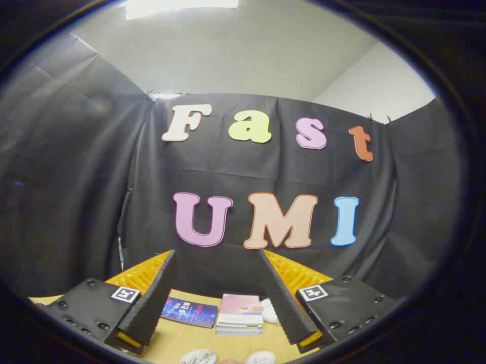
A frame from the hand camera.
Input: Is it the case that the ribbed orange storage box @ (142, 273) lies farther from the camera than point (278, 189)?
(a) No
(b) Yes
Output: (a)
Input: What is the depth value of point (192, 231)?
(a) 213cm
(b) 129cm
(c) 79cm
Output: (c)
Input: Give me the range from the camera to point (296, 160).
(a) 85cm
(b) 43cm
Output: (a)
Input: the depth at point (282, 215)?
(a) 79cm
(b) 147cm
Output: (a)
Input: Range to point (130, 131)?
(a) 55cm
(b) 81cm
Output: (b)
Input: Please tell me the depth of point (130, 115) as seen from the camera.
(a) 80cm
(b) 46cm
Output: (a)
